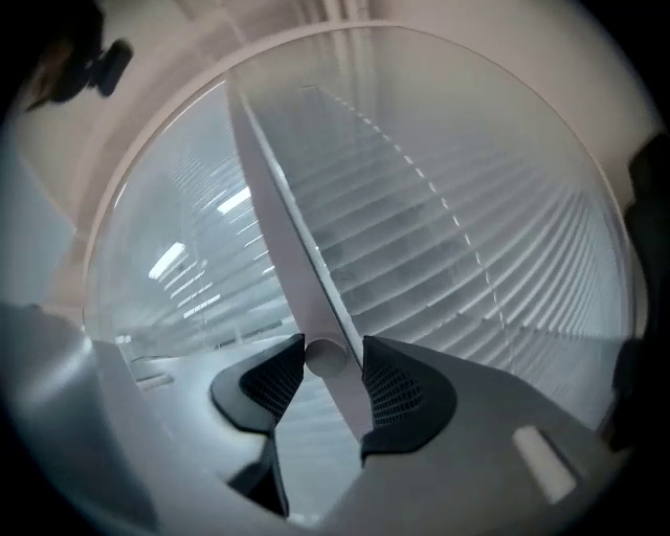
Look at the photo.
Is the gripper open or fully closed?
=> The gripper is partly open, with a gap between its two fingers.
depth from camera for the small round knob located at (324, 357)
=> 0.100 m
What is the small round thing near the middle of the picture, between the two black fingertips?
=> A small round knob
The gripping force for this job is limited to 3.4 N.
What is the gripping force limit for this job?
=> The gripping force limit is 3.4 N.
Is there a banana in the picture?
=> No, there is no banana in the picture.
